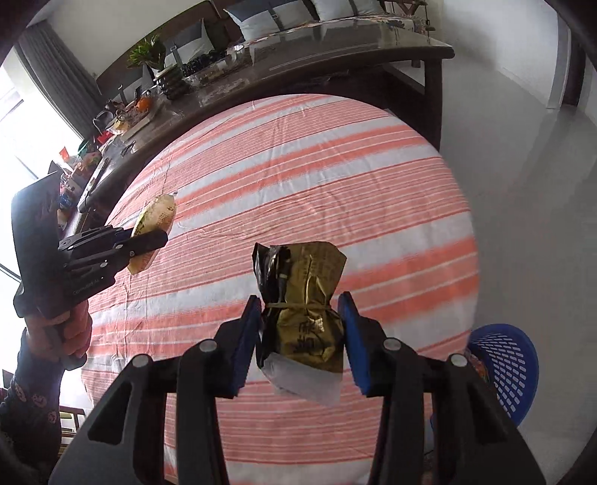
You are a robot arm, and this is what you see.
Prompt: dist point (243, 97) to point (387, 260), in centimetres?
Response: The distance from point (243, 97) to point (387, 260) is 48.4 centimetres.

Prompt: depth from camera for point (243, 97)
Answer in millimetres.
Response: Point (243, 97) sits 450 millimetres from the camera.

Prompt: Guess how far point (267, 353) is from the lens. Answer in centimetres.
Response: In camera coordinates, point (267, 353) has a depth of 10.2 centimetres.

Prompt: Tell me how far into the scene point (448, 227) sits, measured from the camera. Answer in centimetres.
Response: From the lens, point (448, 227) is about 19.0 centimetres away.

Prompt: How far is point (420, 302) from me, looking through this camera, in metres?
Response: Measured from the camera, point (420, 302) is 0.169 metres away.

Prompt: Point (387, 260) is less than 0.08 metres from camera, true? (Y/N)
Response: N

